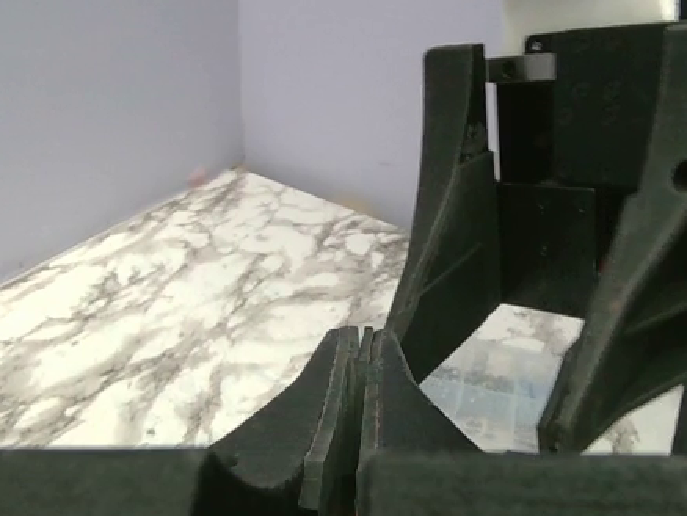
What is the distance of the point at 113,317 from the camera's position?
0.684 m

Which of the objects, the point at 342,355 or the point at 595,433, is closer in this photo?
the point at 342,355

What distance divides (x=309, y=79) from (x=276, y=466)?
0.871 meters

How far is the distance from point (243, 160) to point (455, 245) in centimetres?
86.8

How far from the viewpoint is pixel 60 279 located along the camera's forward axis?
28.93 inches

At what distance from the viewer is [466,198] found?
0.203 m

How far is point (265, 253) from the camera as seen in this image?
2.643 feet

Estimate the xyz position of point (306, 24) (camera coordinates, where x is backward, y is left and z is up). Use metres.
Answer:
(-0.857, 0.050, 0.322)

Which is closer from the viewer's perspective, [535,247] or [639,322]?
[639,322]

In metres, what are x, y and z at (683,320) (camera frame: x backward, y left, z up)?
(-0.176, -0.102, -0.019)

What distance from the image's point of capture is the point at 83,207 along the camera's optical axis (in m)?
0.799

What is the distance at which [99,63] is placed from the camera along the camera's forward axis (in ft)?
2.433

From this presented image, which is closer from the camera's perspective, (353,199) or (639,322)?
(639,322)

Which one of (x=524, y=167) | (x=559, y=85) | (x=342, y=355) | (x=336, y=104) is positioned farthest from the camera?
(x=336, y=104)

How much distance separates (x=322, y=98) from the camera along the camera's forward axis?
897 mm

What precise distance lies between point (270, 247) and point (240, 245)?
3.9 centimetres

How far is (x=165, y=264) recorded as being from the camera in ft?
2.532

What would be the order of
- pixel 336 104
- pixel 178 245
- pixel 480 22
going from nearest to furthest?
1. pixel 480 22
2. pixel 178 245
3. pixel 336 104

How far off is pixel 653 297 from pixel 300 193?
0.807 m

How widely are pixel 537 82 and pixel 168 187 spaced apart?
774 mm

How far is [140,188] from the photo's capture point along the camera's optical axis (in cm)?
86.6

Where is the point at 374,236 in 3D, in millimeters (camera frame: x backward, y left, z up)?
(-861, -44, 31)

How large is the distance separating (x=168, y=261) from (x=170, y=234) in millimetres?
64
